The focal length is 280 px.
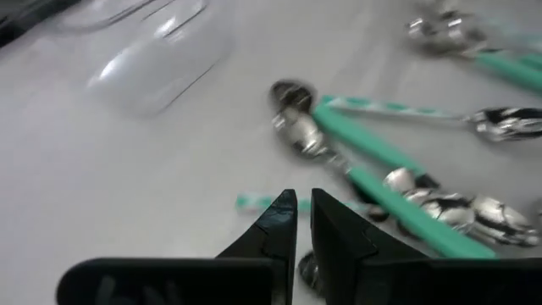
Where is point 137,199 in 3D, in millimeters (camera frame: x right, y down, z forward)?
(-112, 37, 226)

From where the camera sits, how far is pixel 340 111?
0.886ft

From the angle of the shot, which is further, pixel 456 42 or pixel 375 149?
pixel 456 42

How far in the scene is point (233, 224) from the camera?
21.6cm

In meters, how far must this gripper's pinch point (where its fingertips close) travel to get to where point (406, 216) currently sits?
0.127

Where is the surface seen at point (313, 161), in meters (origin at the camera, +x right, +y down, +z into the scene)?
(0.036, 0.006, 0.243)

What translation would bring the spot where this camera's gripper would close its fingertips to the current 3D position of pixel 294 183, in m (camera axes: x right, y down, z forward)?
(0.008, 0.005, 0.124)

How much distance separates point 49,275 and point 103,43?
0.255 metres

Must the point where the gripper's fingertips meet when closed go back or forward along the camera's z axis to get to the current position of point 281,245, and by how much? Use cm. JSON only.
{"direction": "back", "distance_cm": 4.7}

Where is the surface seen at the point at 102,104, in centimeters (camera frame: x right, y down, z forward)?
(-17.3, -5.1, 27.6)

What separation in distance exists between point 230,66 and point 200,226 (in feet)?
0.583

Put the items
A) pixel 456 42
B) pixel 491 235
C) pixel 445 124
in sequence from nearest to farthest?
pixel 491 235 → pixel 445 124 → pixel 456 42

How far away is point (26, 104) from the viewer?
27.6cm

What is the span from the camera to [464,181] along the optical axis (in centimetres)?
23.4

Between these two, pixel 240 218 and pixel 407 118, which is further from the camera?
pixel 407 118

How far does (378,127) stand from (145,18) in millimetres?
312

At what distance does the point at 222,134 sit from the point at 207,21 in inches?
6.82

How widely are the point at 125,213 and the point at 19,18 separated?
0.297m

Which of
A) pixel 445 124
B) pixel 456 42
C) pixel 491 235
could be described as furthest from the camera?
pixel 456 42

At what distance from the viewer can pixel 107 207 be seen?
222mm

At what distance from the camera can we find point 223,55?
312 millimetres

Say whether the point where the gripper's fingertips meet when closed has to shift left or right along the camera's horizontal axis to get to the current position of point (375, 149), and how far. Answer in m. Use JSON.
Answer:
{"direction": "right", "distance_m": 0.078}

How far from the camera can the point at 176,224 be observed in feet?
0.707

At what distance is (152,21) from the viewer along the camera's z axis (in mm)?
342

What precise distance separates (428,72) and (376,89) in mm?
67

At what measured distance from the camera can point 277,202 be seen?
9.0cm

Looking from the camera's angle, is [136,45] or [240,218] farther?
[136,45]
